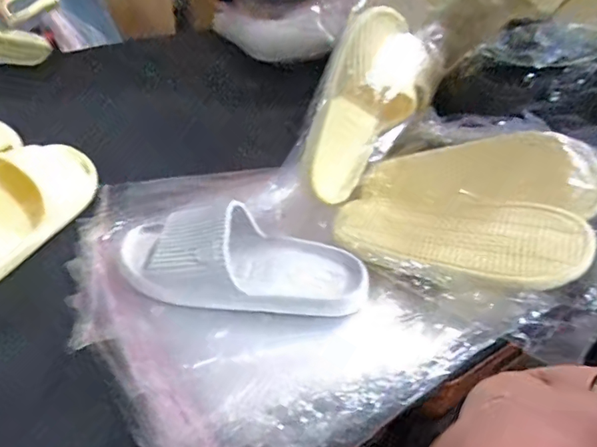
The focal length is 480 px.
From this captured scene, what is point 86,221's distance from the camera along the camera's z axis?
577mm

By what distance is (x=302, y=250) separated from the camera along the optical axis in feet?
1.73

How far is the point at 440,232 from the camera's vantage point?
522 millimetres

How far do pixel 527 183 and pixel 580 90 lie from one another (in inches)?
5.90

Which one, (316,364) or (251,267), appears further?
(251,267)

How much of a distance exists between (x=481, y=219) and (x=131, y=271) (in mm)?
371

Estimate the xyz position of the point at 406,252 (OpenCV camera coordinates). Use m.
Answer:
(0.114, 0.031, 0.512)

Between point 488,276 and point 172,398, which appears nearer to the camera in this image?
point 172,398

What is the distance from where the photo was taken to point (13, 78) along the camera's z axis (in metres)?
1.00

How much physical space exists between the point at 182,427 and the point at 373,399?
159 mm

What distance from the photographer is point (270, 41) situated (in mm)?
960

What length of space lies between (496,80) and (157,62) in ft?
2.67

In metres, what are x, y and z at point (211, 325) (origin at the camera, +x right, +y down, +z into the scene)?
(-0.083, 0.098, 0.457)

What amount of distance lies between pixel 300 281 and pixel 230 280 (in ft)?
0.26

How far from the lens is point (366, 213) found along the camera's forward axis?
56.0 cm

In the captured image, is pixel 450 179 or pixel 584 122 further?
pixel 584 122

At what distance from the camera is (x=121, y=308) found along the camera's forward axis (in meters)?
0.48

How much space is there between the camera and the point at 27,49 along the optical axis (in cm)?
91.2

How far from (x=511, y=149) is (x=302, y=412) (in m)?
0.37

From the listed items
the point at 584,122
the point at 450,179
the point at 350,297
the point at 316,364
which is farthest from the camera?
the point at 584,122

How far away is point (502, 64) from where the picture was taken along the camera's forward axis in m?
0.57

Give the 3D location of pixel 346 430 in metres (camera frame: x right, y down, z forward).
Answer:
(0.039, 0.172, 0.399)

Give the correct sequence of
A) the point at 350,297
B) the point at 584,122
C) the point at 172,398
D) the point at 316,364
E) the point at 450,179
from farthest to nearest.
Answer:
the point at 584,122 → the point at 450,179 → the point at 350,297 → the point at 316,364 → the point at 172,398
